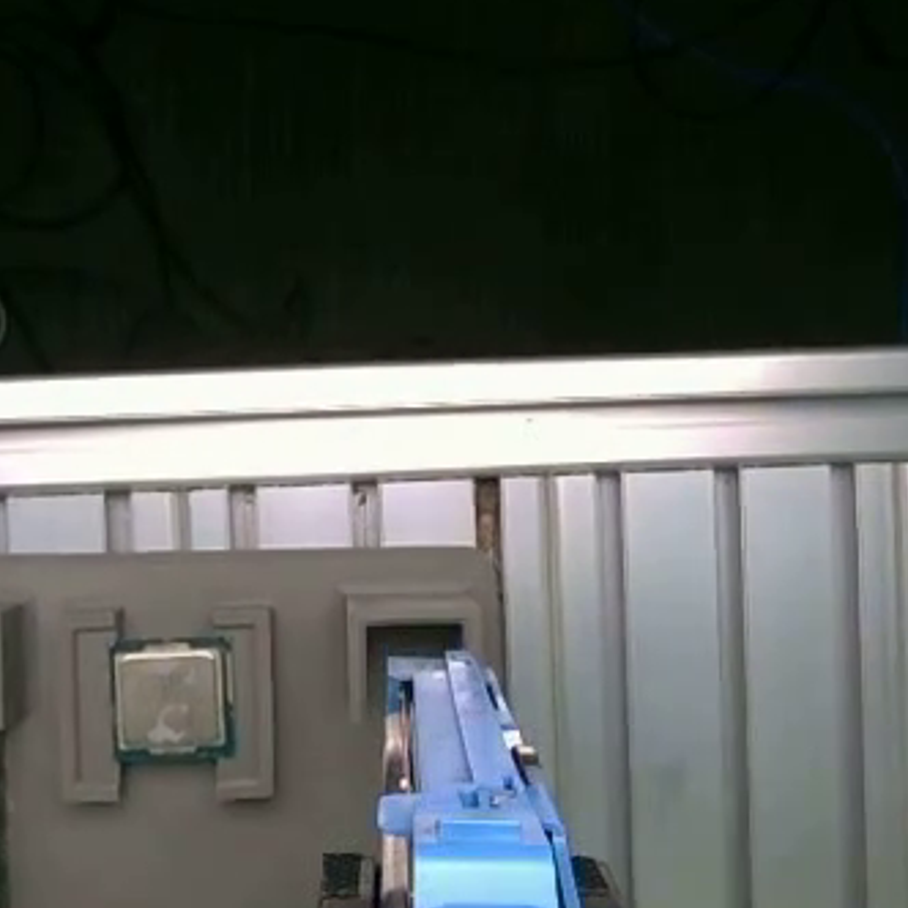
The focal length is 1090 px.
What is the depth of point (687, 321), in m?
1.198
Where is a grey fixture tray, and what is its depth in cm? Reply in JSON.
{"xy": [304, 821], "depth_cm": 34.0}
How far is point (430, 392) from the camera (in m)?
0.351
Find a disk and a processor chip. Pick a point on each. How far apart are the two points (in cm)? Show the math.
Disk: at (466, 764), depth: about 17.1 cm
Processor chip: at (170, 698), depth: about 32.7 cm
Gap across the image: about 8.4 cm
Depth gap = 32.7 - 17.1 = 15.6 cm
Straight-line distance = sqrt(gap across the image^2 + depth gap^2) = sqrt(8.4^2 + 15.6^2) = 17.7 cm
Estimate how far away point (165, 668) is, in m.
0.327
